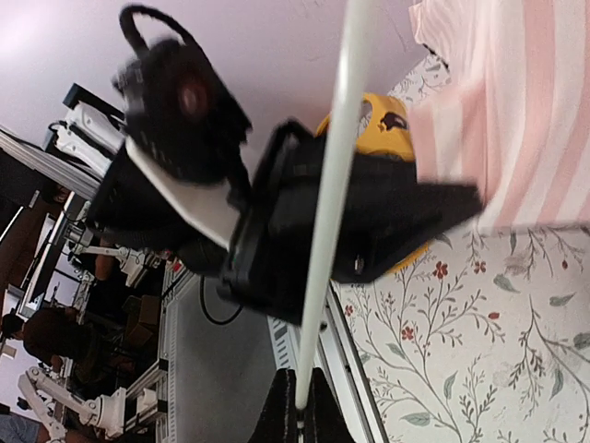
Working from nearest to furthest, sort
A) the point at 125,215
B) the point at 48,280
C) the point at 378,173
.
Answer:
the point at 378,173 < the point at 125,215 < the point at 48,280

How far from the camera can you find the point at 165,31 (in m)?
0.465

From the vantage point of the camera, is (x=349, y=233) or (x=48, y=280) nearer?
(x=349, y=233)

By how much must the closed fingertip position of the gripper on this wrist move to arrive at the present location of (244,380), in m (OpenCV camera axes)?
(-0.085, 0.204, 0.362)

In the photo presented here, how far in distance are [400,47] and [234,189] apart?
0.593 metres

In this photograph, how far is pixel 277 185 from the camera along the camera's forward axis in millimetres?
140

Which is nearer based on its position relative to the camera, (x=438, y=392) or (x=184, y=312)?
(x=438, y=392)

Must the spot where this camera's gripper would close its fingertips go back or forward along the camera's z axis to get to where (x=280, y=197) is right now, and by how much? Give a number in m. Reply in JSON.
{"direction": "forward", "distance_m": 0.039}

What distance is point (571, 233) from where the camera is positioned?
218mm

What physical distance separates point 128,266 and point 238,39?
3.412 feet

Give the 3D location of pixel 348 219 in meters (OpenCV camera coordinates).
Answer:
(0.019, 0.000, 0.113)

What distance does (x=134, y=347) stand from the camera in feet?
8.426

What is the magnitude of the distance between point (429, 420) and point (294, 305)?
0.223 m

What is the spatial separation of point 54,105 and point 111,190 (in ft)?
1.847

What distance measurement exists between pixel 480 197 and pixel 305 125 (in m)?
0.578

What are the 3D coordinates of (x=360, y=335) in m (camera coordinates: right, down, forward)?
(0.076, 0.136, 0.351)

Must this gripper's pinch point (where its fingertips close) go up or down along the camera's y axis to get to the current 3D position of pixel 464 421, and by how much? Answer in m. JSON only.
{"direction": "down", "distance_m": 0.129}

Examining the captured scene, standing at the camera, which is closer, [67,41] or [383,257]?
[383,257]

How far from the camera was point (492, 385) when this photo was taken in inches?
8.49

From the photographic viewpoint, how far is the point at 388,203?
0.106 m

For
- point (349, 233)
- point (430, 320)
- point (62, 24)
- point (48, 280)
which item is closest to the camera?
point (349, 233)

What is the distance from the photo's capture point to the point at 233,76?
548 mm

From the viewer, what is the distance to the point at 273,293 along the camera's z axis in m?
0.126

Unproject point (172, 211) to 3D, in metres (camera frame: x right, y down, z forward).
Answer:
(-0.074, -0.005, 0.177)

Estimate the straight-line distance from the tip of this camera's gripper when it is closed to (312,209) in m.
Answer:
0.062

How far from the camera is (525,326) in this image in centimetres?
22.0

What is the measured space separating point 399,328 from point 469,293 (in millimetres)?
86
